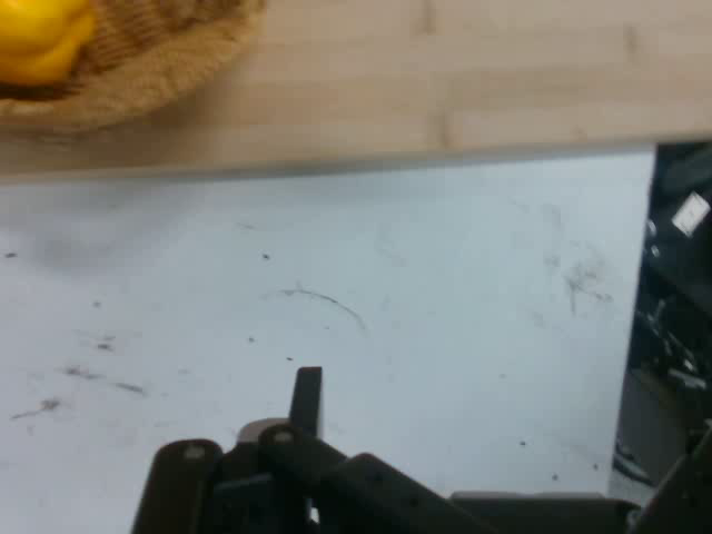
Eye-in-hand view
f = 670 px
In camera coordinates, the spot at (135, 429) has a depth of 0.38 meters.
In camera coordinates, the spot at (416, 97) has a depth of 0.39 meters.
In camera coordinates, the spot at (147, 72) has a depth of 0.28 meters.
